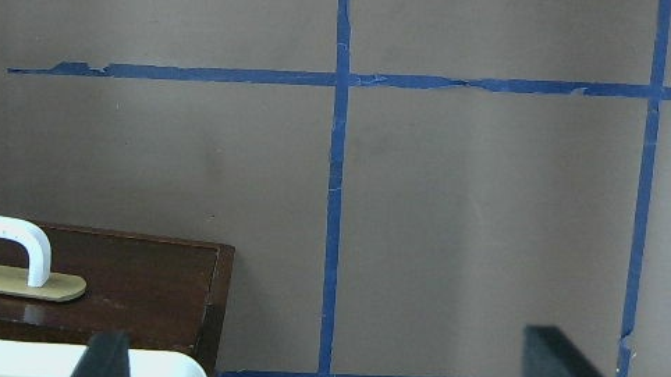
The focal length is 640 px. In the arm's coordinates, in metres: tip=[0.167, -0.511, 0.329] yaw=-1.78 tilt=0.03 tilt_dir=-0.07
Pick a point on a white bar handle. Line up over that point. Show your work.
White bar handle: at (17, 230)
Spot straight below the gripper: (292, 162)
Offset right in the image ≈ -0.146 m
Offset up in the image ≈ -0.010 m
Image right, in the arm's axes = (cos(yaw), sin(yaw)) = (cos(-1.78), sin(-1.78)) = (-0.208, -0.978)
Image up, in the arm's axes = (-sin(yaw), cos(yaw)) = (0.978, -0.208)
Move = offset right · image right + offset up · image up = -0.146 · (-0.208, -0.978) + (-0.010) · (0.978, -0.208) = (0.021, 0.145) m
New position = tip + move = (0.167, -0.511) + (0.021, 0.145) = (0.188, -0.366) m
Distance to move = √(0.021² + 0.145²) = 0.147 m
Lined up before the move (within 0.02 m)? 0.147 ≥ 0.02, so no
